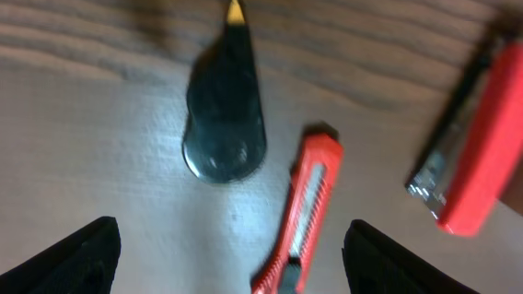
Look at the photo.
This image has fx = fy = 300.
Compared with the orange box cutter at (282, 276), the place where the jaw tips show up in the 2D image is higher.
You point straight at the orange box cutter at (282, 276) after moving 4 cm to the right and 12 cm down.
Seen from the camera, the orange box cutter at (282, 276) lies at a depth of 22 cm.
